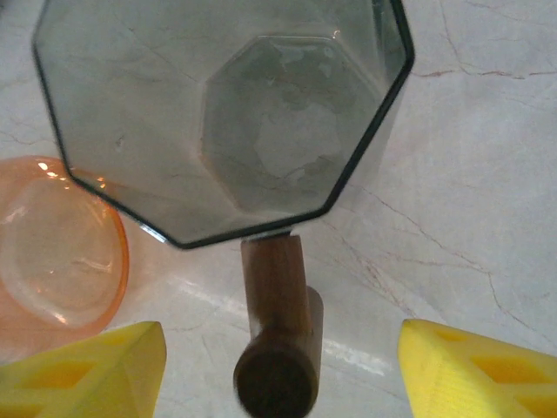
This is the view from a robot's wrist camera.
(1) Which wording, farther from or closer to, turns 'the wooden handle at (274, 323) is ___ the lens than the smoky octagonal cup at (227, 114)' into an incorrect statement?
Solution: farther from
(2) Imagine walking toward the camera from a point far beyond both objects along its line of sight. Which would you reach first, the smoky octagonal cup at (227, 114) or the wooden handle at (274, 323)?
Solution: the smoky octagonal cup
